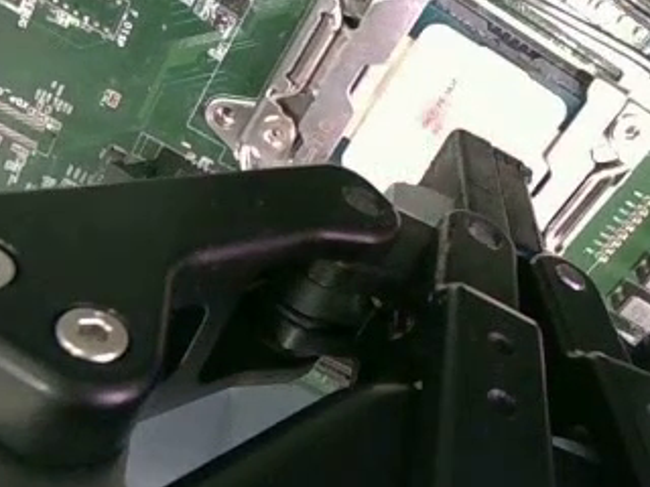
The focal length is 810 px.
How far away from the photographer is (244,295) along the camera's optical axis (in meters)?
0.112

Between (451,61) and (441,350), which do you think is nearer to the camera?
(441,350)

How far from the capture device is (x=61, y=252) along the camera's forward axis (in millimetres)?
83

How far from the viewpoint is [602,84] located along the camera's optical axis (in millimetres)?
176

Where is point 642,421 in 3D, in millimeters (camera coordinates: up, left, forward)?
(-21, -37, 90)

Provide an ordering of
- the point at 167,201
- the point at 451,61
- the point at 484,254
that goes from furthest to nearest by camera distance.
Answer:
1. the point at 451,61
2. the point at 484,254
3. the point at 167,201

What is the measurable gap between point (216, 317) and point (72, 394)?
0.031 metres

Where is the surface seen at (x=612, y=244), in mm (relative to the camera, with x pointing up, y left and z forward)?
(0, -75, 203)

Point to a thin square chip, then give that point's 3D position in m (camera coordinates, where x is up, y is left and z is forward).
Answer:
(462, 110), at (0.031, -0.032, 0.182)

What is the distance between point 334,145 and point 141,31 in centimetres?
5.2

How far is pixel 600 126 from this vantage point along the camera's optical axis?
0.593 feet

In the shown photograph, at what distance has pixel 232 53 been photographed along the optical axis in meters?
0.192

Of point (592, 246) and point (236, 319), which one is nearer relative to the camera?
point (236, 319)

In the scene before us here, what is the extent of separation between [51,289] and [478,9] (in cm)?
12.5

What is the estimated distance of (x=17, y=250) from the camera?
0.081 metres

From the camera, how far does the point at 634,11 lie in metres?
0.170

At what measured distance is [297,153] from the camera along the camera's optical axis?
0.194 meters

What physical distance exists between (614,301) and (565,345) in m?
0.111
